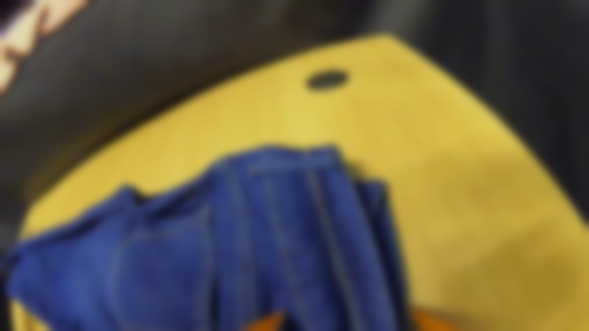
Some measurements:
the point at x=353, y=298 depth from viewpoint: 5.1 inches
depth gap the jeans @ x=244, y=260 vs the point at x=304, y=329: 1.8 inches
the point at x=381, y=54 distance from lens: 14.6 inches
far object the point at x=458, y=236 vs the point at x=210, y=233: the point at x=210, y=233
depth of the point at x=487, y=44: 16.5 inches
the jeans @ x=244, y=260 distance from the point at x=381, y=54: 14.7 inches
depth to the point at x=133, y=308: 6.4 inches
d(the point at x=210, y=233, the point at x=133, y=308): 4.1 inches
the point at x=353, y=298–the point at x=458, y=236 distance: 3.4 inches
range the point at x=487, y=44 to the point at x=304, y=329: 25.4 inches
